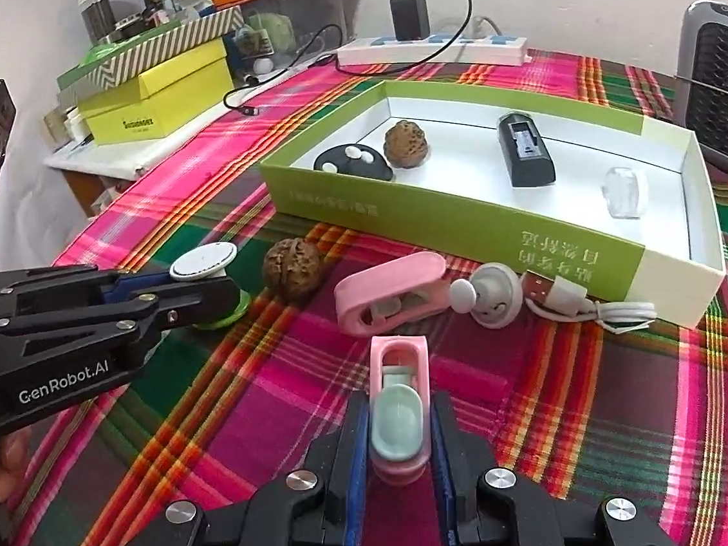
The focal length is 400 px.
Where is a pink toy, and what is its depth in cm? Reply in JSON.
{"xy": [398, 291], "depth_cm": 14.8}
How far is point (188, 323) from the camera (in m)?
0.146
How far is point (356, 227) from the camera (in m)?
0.208
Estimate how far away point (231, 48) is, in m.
0.545
